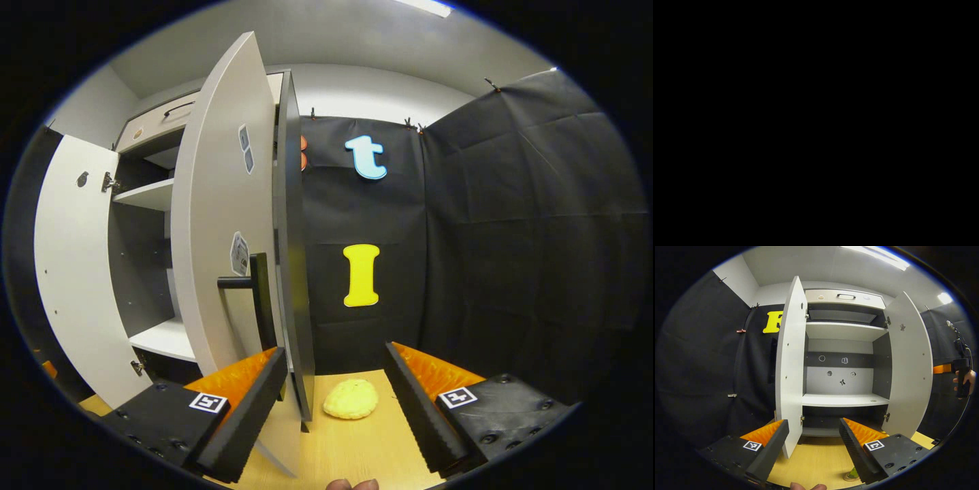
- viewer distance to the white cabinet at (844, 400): 57 centimetres.
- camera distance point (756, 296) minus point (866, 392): 35 centimetres.
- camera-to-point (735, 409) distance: 78 centimetres.
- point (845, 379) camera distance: 77 centimetres.
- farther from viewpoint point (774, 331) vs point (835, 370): Point (774, 331).
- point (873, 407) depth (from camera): 63 centimetres.
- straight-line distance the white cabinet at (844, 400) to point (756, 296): 187 centimetres.
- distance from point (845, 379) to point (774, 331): 87 centimetres.
